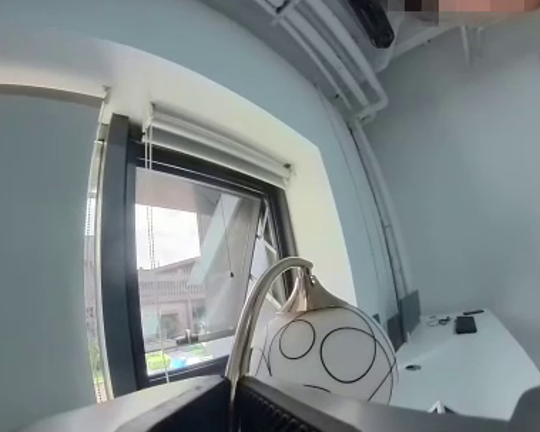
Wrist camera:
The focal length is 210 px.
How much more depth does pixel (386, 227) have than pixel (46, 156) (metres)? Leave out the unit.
1.398

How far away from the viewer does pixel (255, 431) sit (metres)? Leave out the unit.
0.064

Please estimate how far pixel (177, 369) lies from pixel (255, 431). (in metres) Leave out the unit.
0.683

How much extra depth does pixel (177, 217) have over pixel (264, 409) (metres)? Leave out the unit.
0.689

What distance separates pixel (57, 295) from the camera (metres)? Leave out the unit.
0.253

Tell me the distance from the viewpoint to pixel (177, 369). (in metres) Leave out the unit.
0.534

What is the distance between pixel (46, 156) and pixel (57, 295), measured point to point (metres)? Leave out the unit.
0.309

